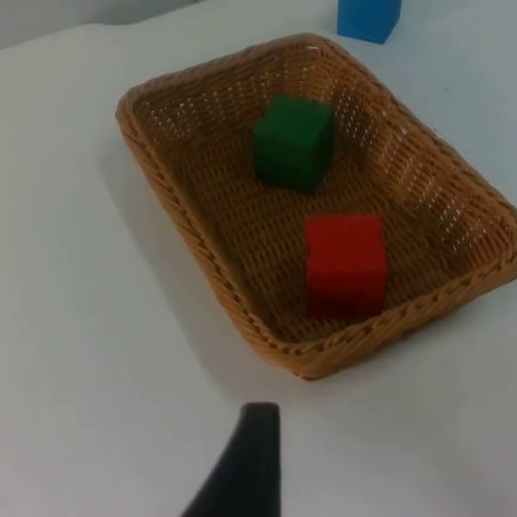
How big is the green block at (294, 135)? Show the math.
Actual span ≈ 6.7 cm
Edge pixels: (285, 186), (301, 99)
Span in pixels = sqrt((301 - 285)^2 + (186 - 99)^2) = 88 px
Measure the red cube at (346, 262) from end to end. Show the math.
Actual span ≈ 6.6 cm
Edge pixels: (346, 216), (346, 317)
Span in pixels = 317 - 216 = 101 px
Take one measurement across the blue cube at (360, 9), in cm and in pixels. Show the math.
Actual span ≈ 6.3 cm
Edge pixels: (339, 8), (401, 11)
Span in pixels = sqrt((401 - 339)^2 + (11 - 8)^2) = 62 px
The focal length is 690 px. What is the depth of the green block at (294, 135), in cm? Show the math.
Depth = focal length * actual span / span in pixels = 690 * 6.7 / 88 = 52.5 cm
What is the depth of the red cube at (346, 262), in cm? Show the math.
Depth = focal length * actual span / span in pixels = 690 * 6.6 / 101 = 45.1 cm
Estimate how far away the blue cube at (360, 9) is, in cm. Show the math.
Depth = focal length * actual span / span in pixels = 690 * 6.3 / 62 = 70.1 cm
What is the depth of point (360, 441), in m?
0.416
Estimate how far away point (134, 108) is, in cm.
53.2
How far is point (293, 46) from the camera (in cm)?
57.8
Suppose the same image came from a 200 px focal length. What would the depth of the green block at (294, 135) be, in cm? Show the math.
Depth = focal length * actual span / span in pixels = 200 * 6.7 / 88 = 15.2 cm
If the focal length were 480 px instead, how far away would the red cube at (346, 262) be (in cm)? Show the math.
Depth = focal length * actual span / span in pixels = 480 * 6.6 / 101 = 31.4 cm
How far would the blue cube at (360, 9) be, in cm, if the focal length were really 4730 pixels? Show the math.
Depth = focal length * actual span / span in pixels = 4730 * 6.3 / 62 = 480.6 cm
